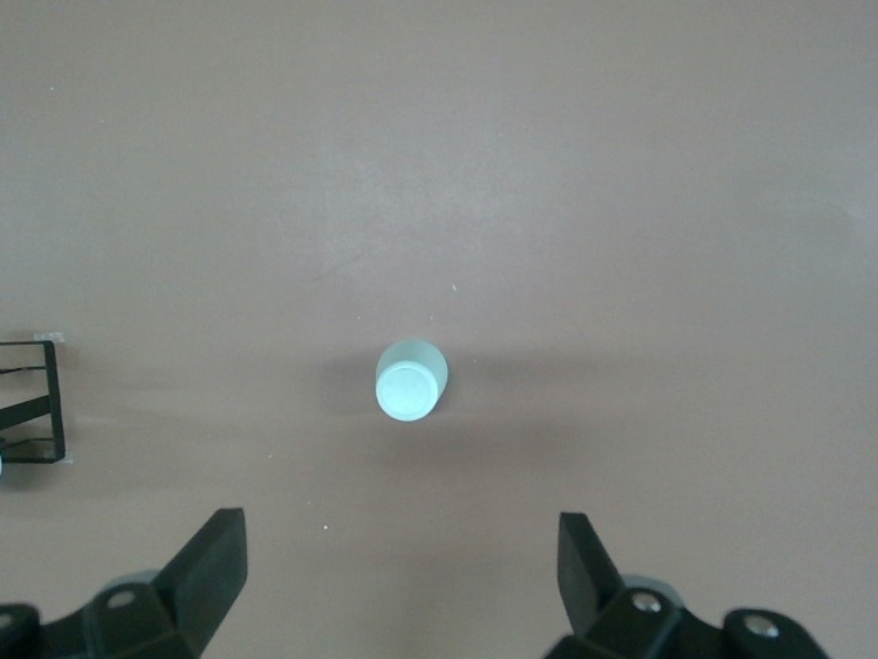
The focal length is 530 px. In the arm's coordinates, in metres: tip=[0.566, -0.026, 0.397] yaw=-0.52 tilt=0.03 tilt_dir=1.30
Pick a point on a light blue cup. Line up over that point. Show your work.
Light blue cup: pixel (413, 367)
Where the gripper would land: (430, 364)
Error right in the image ≈ -0.014 m
Error up in the image ≈ 0.001 m
Image right, in the arm's axes = (cos(yaw), sin(yaw)) = (cos(-0.52), sin(-0.52)) = (0.868, -0.497)
Image up, in the arm's axes = (-sin(yaw), cos(yaw)) = (0.497, 0.868)
Move = error right × image right + error up × image up = -0.014 × (0.868, -0.497) + 0.001 × (0.497, 0.868) = (-0.012, 0.008) m
Target = tip + move = (0.566, -0.026) + (-0.012, 0.008) = (0.554, -0.018) m
Length of the move = √((-0.012)² + 0.008²) = 0.014 m
Lined up already (within 0.02 m)? 0.014 < 0.02, so yes
